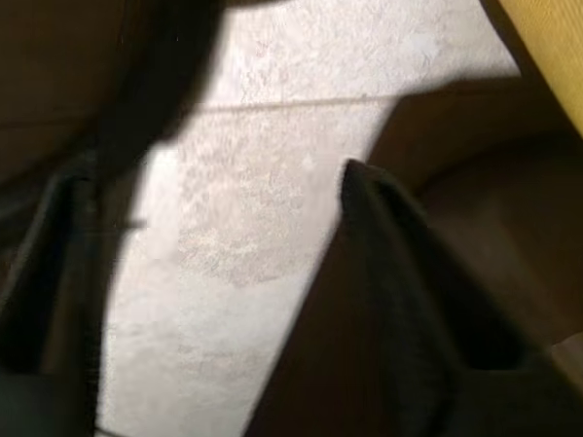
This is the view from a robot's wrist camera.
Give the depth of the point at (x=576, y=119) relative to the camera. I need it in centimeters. 22.7 centimeters
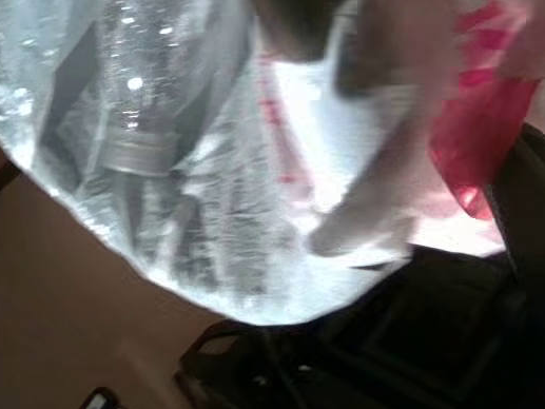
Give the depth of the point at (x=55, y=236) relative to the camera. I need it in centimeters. 89.1 centimeters
